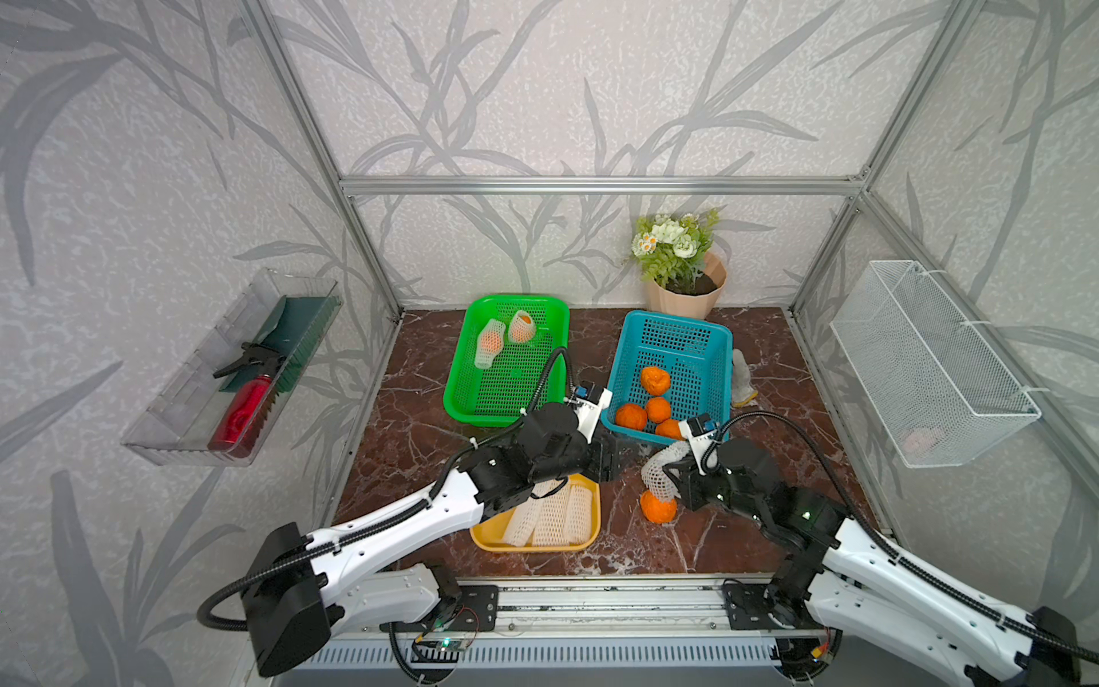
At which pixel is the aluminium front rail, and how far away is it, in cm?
(523, 608), 76.1 cm
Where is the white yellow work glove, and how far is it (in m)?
(744, 392), 1.040 m
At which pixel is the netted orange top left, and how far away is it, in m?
(491, 337), 1.069 m
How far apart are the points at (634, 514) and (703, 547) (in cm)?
14.3
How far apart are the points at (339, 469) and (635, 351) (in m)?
0.765
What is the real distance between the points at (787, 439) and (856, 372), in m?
0.220
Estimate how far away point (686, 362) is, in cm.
111.1
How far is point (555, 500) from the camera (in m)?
0.813
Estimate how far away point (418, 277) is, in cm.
118.7
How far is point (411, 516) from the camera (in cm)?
47.0
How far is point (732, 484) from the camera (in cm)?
59.4
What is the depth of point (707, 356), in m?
1.088
